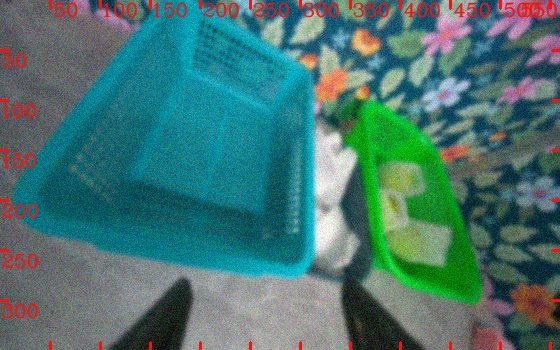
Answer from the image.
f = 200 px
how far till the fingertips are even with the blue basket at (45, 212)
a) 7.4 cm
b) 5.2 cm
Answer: b) 5.2 cm
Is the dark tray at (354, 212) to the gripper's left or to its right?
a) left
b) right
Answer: b) right
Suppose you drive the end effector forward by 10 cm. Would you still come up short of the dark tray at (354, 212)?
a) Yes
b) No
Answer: a) Yes
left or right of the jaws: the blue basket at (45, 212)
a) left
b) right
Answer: a) left
